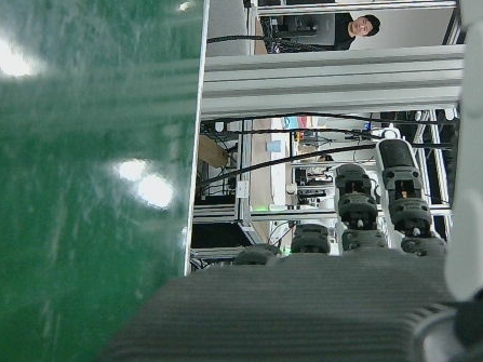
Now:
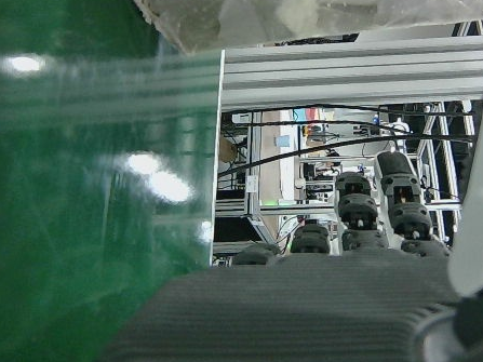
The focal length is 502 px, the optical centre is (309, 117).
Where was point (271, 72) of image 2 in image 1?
[254, 81]
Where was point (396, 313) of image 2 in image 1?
on the gripper
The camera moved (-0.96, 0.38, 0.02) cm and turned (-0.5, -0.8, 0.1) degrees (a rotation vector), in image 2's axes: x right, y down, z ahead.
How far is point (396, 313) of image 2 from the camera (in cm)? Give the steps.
In image 1: it moves with the camera, so can't triangulate
Estimated depth ~ 8.0 cm
